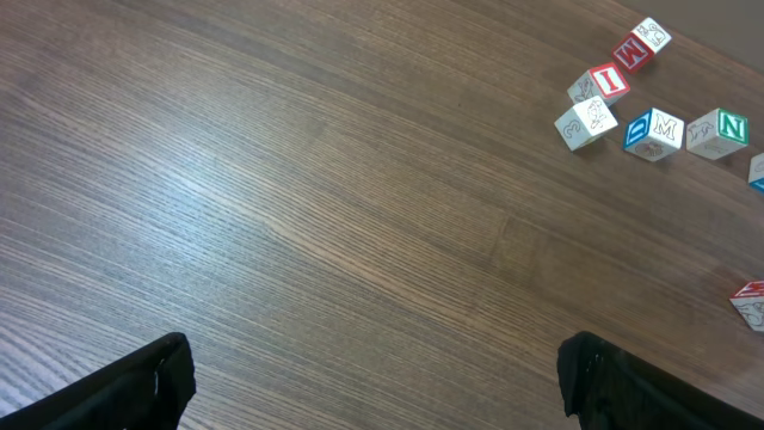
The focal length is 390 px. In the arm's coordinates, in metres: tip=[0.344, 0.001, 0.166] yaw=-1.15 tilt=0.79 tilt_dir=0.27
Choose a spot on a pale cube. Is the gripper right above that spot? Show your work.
Pale cube: pixel (585, 123)
Going straight down, the gripper lands at: (340, 347)
Gap right in the picture: about 0.188 m
Gap up in the picture: about 0.173 m
Picture right, in the arm's axes = (cos(yaw), sin(yaw)) = (cos(-1.15), sin(-1.15)) = (0.408, -0.913)
Picture up, in the arm's axes = (-sin(yaw), cos(yaw)) = (0.913, 0.408)
Move = gap right * picture right + gap up * picture up = 0.188 * (0.408, -0.913) + 0.173 * (0.913, 0.408) = (0.235, -0.101) m
New position = tip + move = (0.344, 0.001) + (0.235, -0.101) = (0.579, -0.100) m
Distance to move = sqrt(0.235^2 + (-0.101)^2) = 0.256 m
Lined up (within 0.02 m)? 0.256 >= 0.02, so no
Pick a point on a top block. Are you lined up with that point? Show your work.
Top block: pixel (648, 37)
Going straight down, the gripper lands at: (340, 347)
Gap right in the picture: about 0.265 m
Gap up in the picture: about 0.270 m
Picture right, in the arm's axes = (cos(yaw), sin(yaw)) = (cos(-1.15), sin(-1.15)) = (0.408, -0.913)
Picture up, in the arm's axes = (-sin(yaw), cos(yaw)) = (0.913, 0.408)
Move = gap right * picture right + gap up * picture up = 0.265 * (0.408, -0.913) + 0.270 * (0.913, 0.408) = (0.355, -0.132) m
New position = tip + move = (0.344, 0.001) + (0.355, -0.132) = (0.699, -0.131) m
Distance to move = sqrt(0.355^2 + (-0.132)^2) = 0.379 m
Lined up (within 0.02 m)? 0.379 >= 0.02, so no
